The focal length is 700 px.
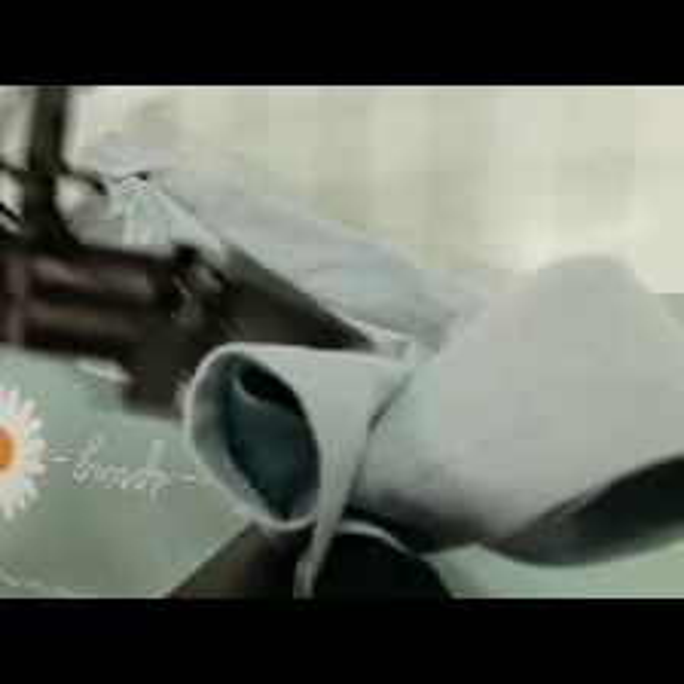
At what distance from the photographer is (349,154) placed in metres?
0.47

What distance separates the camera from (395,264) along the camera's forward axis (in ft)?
1.48

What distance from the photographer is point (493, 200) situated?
0.42m

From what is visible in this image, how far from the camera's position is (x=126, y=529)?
1.852 feet

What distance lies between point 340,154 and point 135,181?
0.17 meters

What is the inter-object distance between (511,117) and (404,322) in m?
0.14

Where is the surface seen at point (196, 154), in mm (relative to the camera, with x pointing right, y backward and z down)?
(-75, -525, -170)

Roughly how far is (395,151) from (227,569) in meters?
0.37

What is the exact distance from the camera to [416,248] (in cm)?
44.5

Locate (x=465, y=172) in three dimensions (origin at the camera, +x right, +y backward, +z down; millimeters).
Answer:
(104, -430, -128)

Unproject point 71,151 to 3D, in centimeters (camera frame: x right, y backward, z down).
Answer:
(-18.7, -58.2, -19.0)

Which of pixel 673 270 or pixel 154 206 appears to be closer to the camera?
pixel 673 270

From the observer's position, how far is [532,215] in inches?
16.19

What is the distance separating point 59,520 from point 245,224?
30.3 centimetres

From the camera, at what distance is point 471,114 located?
428 millimetres

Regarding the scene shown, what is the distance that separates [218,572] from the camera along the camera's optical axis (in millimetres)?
142

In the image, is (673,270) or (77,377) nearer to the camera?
(673,270)

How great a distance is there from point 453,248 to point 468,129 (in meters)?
0.07

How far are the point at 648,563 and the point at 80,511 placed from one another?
427 mm

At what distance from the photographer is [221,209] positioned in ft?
1.69
